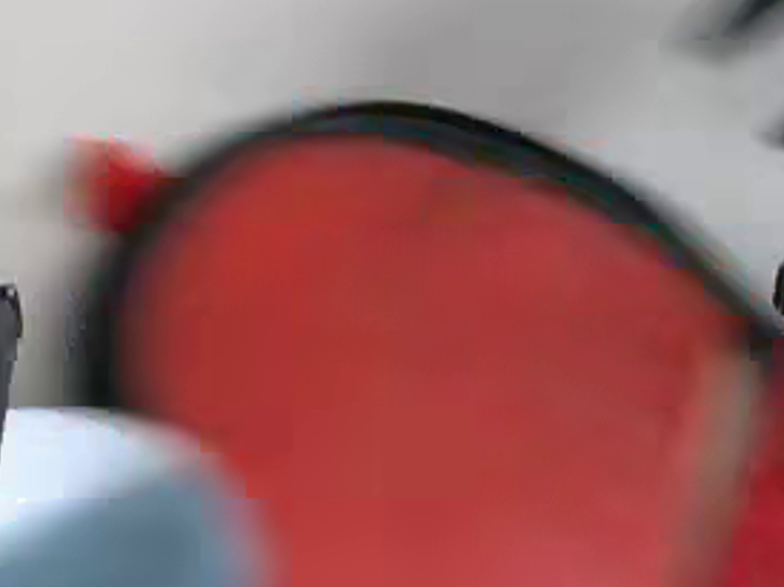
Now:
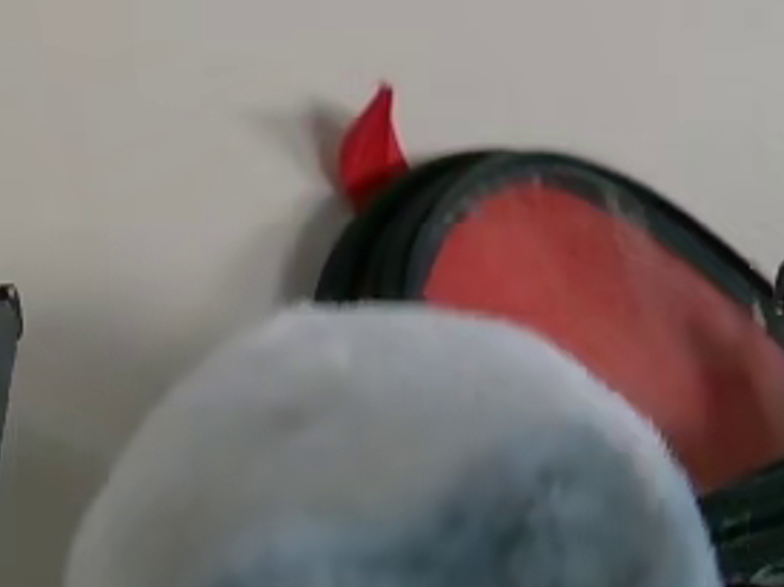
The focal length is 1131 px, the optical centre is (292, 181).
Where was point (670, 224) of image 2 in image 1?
[455, 129]
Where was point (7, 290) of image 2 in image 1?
on the gripper
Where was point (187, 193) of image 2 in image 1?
out of view
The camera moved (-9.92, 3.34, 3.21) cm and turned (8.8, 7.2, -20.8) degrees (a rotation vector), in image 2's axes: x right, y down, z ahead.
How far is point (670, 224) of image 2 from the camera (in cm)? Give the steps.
Same point in image 1: (455, 129)
Lens distortion: small
Corrected for the turn = (455, 129) rotated by (-8.8, -7.2, 20.8) degrees = (292, 335)
Shift in x = 292 − 670 = -378 px
Pixels from centre = 292 − 292 = 0 px
Depth = (focal length × move right − pixels from centre × move ahead) ÷ shift = (1131 × (-9.92) − 0 × 3.21) ÷ (-378) = (-11219.52 − 0) ÷ (-378) = -11219.52 ÷ (-378) = 29.7 cm
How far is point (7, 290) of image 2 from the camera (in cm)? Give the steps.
Same point in image 1: it moves with the camera, so can't triangulate
Depth ≈ 10.3 cm
